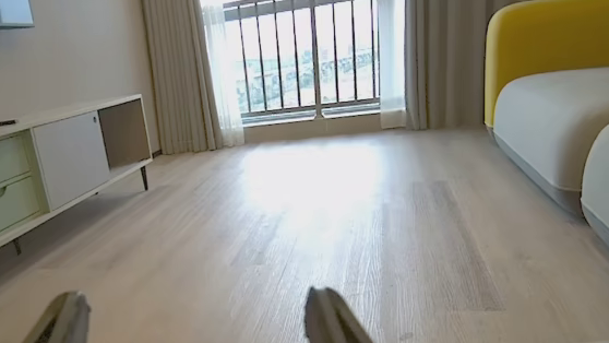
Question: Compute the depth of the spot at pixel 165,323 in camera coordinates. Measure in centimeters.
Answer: Roughly 133.0 cm.

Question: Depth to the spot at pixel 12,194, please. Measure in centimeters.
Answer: 169.2 cm or so.

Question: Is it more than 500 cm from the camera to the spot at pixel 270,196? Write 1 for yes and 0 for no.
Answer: 0

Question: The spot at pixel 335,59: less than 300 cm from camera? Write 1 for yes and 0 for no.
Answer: 0

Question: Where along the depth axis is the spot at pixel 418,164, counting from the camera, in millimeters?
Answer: Roughly 2728 mm.

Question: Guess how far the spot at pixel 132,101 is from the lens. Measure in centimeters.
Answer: 265.8 cm.

